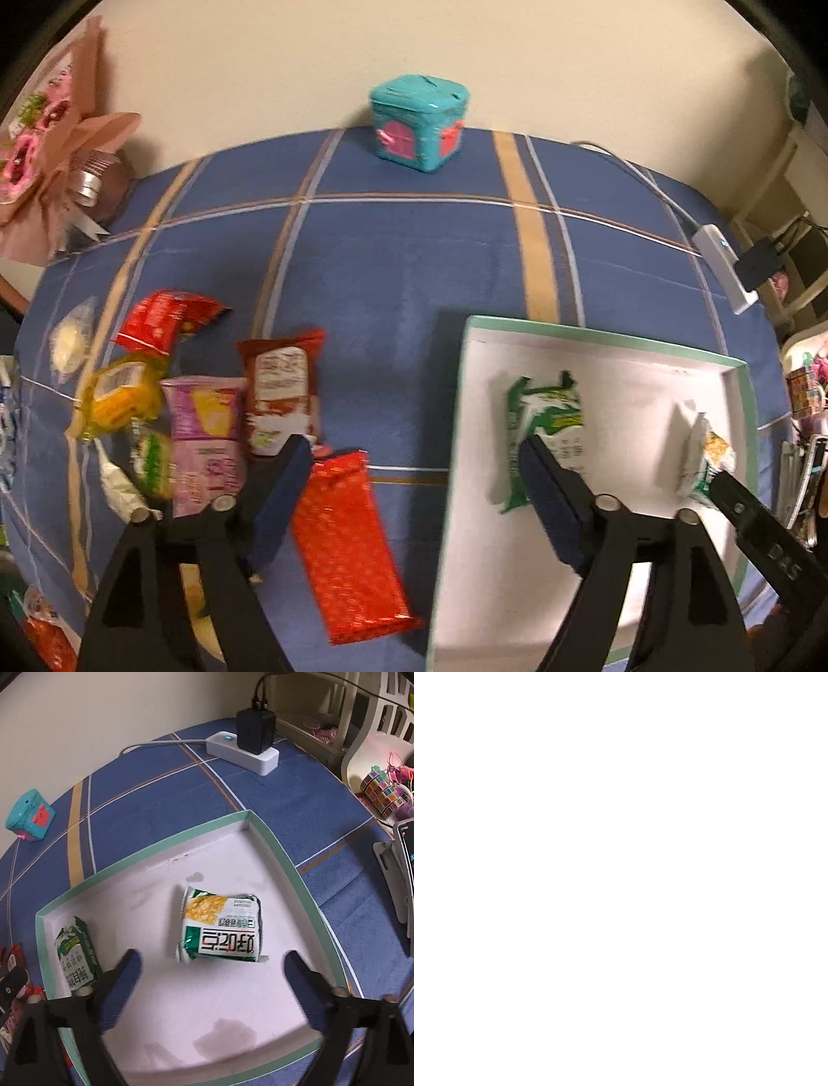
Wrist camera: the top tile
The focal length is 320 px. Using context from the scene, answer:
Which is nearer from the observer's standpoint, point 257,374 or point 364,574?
point 364,574

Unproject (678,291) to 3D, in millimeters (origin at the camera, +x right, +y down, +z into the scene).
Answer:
(265, -63, 229)

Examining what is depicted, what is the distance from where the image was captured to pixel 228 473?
0.484 feet

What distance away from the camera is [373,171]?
0.907 feet

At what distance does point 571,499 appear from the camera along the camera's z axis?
73mm

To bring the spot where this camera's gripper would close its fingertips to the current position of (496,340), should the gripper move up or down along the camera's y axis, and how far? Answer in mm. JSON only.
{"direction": "up", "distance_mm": 44}

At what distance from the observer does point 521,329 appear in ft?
0.610

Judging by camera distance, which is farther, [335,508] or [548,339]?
[548,339]

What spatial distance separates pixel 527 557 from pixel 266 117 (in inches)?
20.33

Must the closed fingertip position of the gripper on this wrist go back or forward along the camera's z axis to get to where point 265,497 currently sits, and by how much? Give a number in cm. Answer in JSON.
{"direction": "back", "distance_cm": 5.7}

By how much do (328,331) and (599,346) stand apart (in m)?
0.186

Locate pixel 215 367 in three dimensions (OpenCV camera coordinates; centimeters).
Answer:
(-14.4, 1.0, 20.1)

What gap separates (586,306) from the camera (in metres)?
0.218

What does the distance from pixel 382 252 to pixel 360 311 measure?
0.175 ft

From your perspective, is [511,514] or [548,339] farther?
[548,339]

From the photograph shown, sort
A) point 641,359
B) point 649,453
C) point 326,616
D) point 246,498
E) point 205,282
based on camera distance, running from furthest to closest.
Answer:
point 205,282 → point 641,359 → point 649,453 → point 326,616 → point 246,498

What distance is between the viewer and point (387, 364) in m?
0.202

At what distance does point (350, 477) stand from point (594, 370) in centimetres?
17.6

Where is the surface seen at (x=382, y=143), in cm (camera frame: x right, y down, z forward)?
(-3.0, -21.0, 26.3)

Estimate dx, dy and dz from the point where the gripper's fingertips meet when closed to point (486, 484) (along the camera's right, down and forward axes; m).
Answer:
(0.044, 0.042, 0.042)

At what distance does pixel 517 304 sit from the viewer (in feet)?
0.716

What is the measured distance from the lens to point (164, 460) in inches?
6.19

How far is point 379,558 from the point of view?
0.151 m

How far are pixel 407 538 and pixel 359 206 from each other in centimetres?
25.9

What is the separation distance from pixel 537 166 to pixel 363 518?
366 millimetres

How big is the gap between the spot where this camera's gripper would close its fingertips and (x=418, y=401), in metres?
0.063

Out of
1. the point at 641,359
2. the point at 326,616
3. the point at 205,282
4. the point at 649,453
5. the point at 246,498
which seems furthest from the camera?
the point at 205,282
